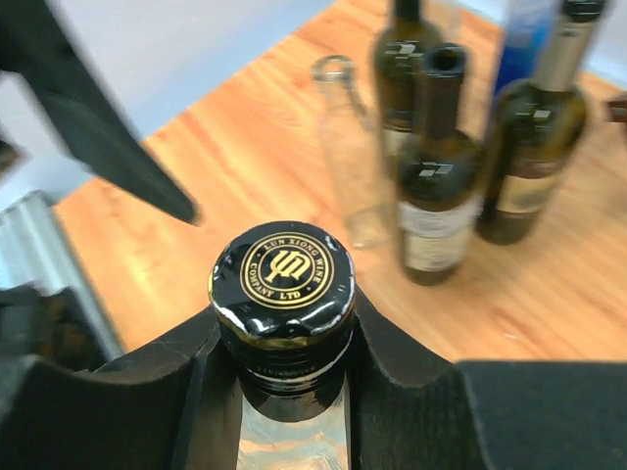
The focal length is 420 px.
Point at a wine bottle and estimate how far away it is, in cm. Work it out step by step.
Pixel: (538, 121)
Opposite edges: (497, 103), (582, 133)
Apparent size = sqrt((582 - 497)^2 + (133 - 103)^2) = 90 px
Physical size ≈ 6.7 cm
Depth = focal length * physical size / apparent size = 420 * 6.7 / 90 = 31.3 cm
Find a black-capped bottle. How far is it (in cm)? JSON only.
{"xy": [281, 284], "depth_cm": 8.7}
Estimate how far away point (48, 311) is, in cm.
43.5
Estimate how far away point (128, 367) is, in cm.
7.0
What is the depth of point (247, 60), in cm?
76.8
